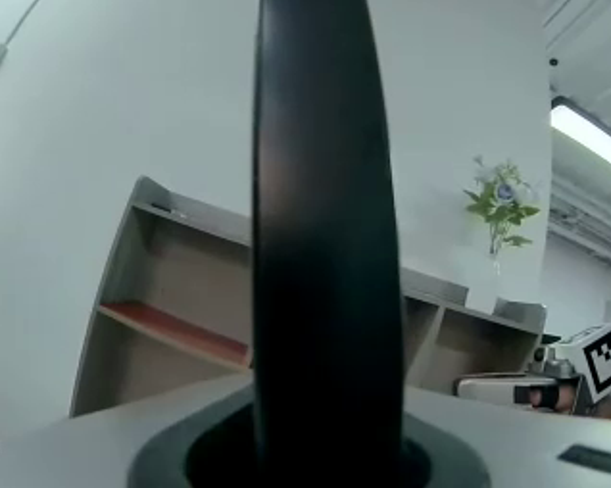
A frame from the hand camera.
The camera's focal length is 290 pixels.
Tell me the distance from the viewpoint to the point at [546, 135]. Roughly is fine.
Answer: 28 inches
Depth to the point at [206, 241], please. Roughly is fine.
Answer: 25 inches
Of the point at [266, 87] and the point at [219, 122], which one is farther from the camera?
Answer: the point at [219, 122]
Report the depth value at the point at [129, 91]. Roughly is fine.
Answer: 26 inches
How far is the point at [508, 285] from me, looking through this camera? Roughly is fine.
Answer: 26 inches
